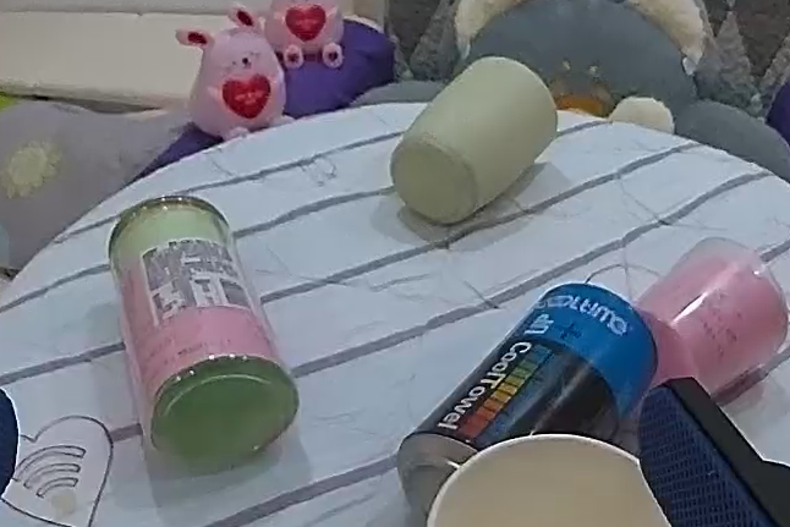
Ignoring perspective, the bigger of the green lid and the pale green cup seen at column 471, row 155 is the pale green cup.
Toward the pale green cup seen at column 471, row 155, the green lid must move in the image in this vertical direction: up.
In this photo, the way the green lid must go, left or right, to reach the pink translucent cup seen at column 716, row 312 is right.
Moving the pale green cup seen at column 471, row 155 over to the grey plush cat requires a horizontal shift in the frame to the right.
